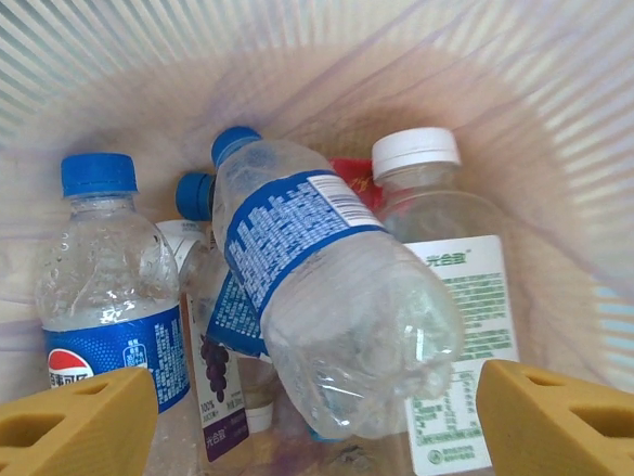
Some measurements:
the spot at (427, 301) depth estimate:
133 mm.
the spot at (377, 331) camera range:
128 mm.
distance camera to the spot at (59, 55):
135 mm.
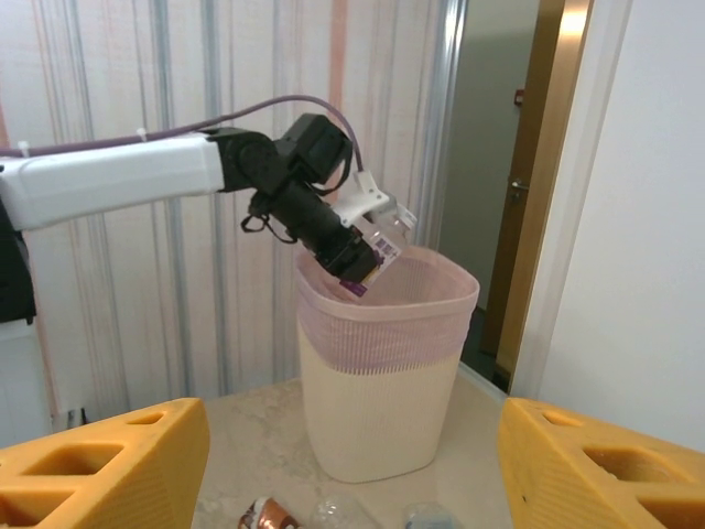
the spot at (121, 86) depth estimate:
644 mm.
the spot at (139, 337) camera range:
774 mm.
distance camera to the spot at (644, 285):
683 mm.
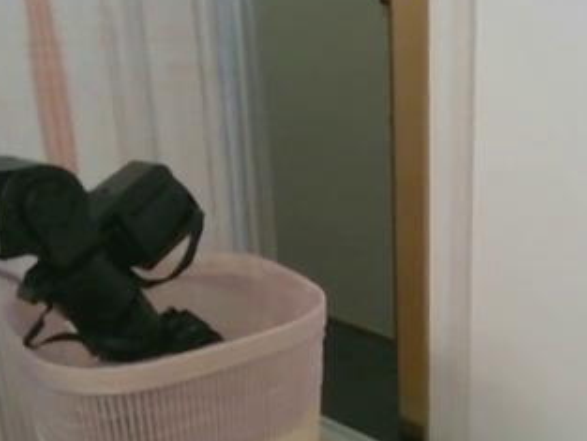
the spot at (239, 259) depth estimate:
769 mm.
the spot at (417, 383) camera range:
980 mm.
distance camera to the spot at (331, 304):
3372 mm.
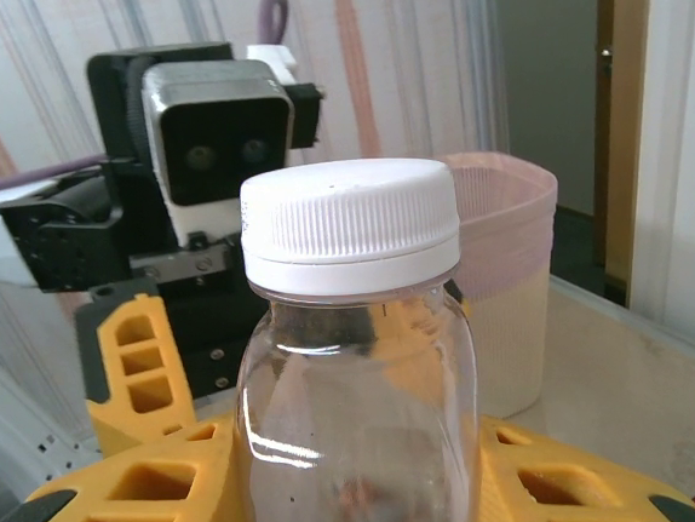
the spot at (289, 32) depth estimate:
716 mm.
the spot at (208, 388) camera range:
200 mm.
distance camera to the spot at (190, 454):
75 mm.
